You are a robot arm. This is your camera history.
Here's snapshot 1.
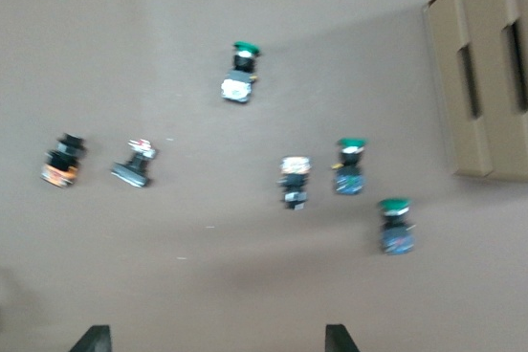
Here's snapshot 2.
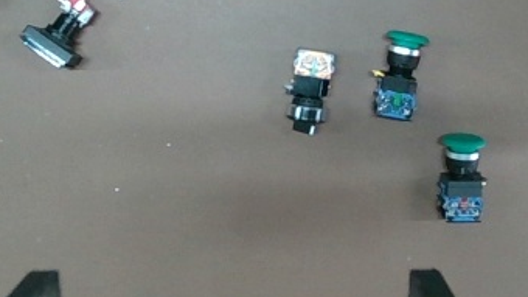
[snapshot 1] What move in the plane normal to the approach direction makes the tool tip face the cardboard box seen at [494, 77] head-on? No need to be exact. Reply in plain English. To face the cardboard box seen at [494, 77] head-on, the hand should translate 294 millimeters right and 171 millimeters up.
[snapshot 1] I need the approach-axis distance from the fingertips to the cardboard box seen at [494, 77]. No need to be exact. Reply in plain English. Along the tool axis, the cardboard box seen at [494, 77] sits beyond the tool tip by 262 millimeters.
